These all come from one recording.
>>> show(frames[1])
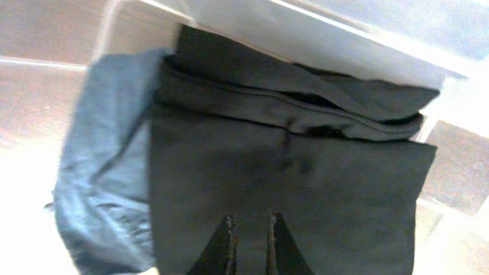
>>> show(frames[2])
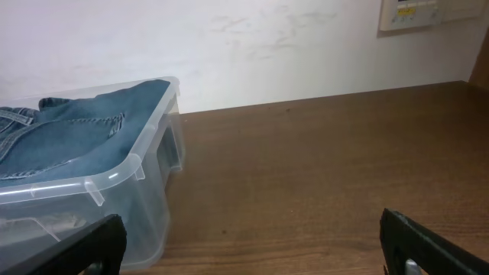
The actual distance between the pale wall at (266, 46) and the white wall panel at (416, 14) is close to 31.9 cm.
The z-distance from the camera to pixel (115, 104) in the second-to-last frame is 17.6 cm.
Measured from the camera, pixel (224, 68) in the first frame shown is 15.5 cm away.
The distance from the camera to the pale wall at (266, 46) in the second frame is 54.9 cm.
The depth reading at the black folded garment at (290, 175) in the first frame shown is 16.5 cm.
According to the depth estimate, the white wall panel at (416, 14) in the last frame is 51.6 cm from the camera.
